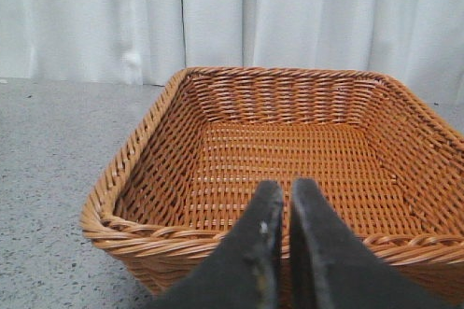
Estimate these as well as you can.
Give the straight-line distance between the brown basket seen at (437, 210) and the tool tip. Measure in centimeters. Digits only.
23.8
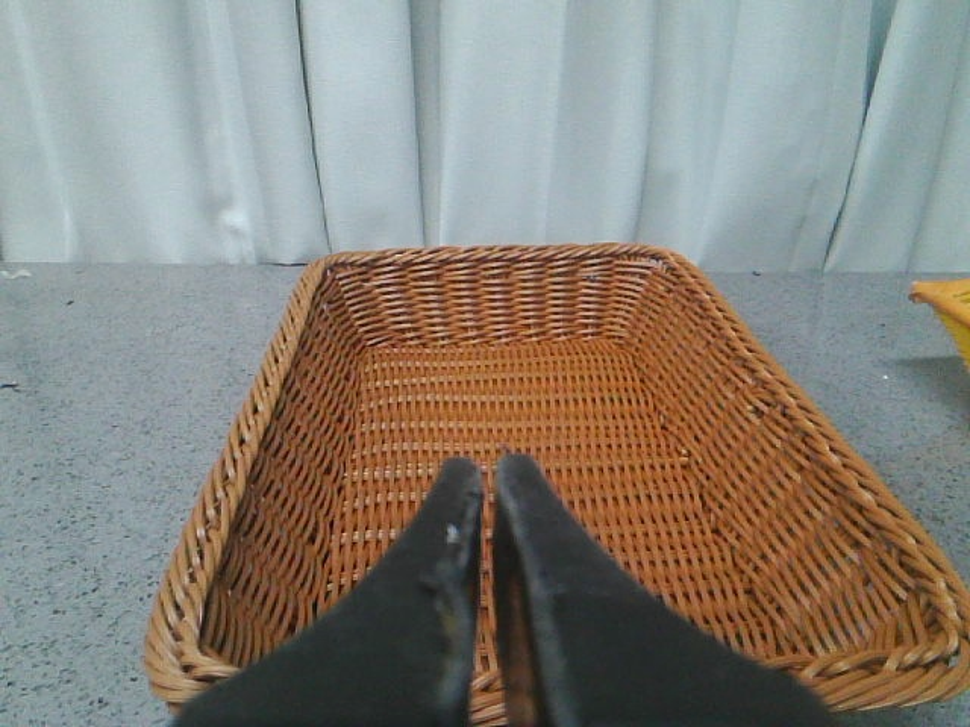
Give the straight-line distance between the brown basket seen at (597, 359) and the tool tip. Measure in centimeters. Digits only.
35.9
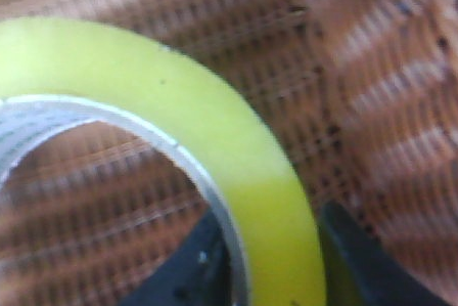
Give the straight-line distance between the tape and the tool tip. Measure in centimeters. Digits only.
6.5
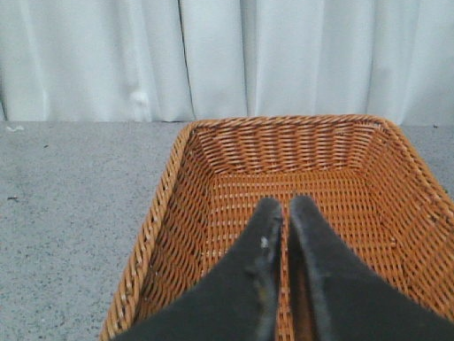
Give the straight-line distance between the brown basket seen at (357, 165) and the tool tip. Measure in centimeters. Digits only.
40.5
